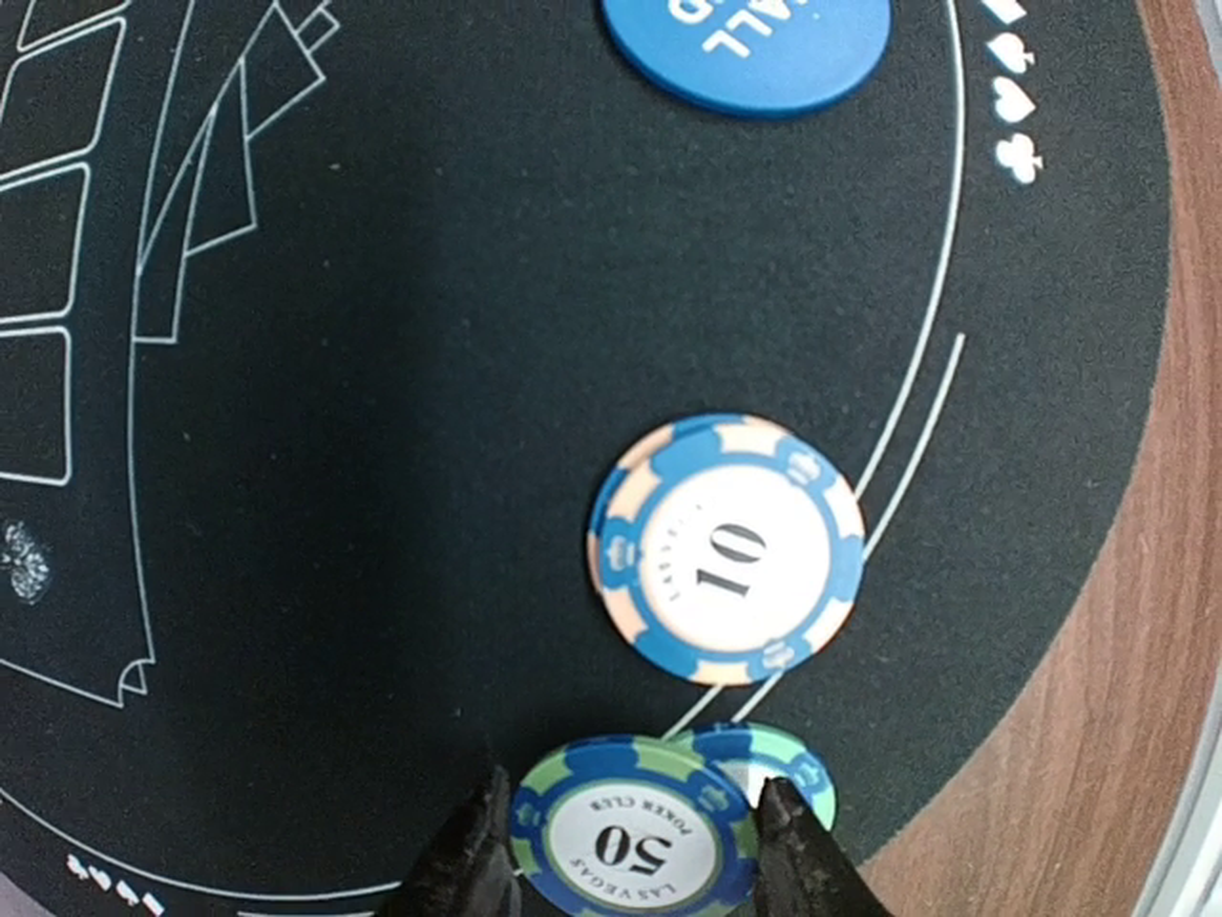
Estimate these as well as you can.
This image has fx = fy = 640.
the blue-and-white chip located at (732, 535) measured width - 3.9cm
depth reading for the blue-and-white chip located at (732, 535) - 9.2cm
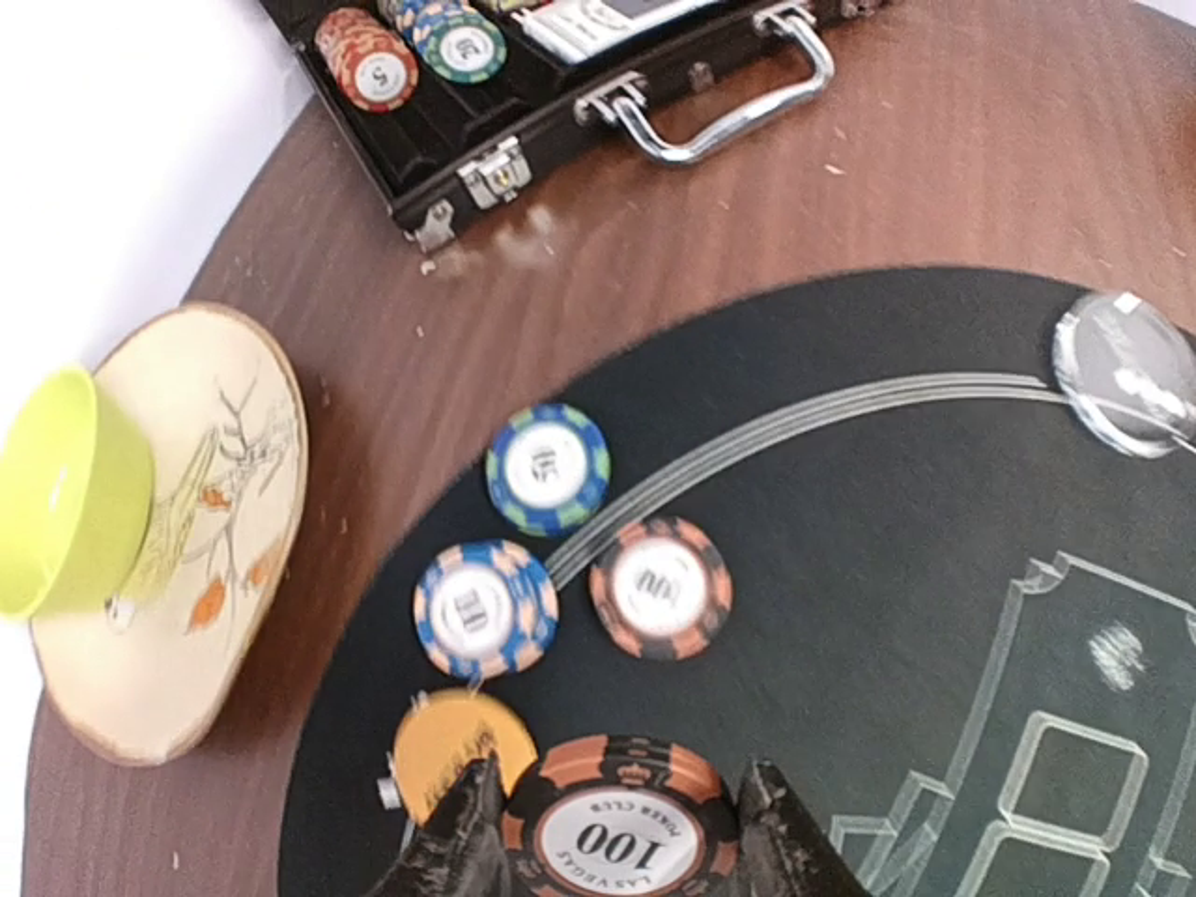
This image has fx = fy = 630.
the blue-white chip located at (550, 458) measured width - 4.0cm
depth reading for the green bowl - 22.3cm
